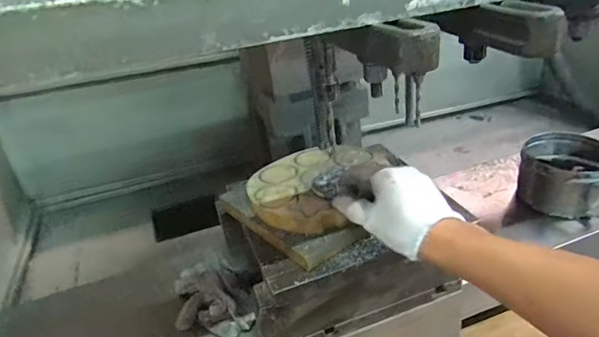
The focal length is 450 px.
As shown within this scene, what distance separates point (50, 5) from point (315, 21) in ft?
0.486

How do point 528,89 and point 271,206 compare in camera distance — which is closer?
point 271,206

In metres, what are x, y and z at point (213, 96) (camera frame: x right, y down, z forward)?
(-0.208, -0.175, 1.137)

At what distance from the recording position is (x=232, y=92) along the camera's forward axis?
1.129 meters

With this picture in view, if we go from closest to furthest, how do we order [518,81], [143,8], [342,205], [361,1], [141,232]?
1. [143,8]
2. [361,1]
3. [342,205]
4. [141,232]
5. [518,81]

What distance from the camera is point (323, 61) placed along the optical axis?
1.480ft

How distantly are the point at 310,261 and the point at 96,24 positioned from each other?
296 millimetres

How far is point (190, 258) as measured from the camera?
2.242 ft

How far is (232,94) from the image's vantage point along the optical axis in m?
1.130

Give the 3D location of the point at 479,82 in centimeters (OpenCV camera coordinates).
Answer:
(53.4, -25.3, 131.2)

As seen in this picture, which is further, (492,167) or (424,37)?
(492,167)

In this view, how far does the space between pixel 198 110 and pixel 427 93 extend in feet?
2.362

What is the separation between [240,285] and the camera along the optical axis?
585 millimetres

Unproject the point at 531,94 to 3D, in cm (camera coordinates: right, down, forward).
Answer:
(75.4, -24.0, 142.3)

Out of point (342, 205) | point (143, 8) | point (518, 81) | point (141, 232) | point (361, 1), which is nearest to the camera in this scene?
point (143, 8)

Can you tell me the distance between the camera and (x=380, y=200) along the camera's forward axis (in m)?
0.435

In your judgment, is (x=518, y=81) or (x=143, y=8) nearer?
(x=143, y=8)

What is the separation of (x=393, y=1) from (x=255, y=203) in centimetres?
29.4

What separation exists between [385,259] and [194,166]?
813mm

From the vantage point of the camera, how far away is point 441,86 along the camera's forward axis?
53.69 inches

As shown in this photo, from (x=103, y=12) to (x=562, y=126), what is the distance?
1.400 m

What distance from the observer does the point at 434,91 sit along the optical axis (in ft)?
4.599

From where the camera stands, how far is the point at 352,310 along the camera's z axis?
49.9 centimetres
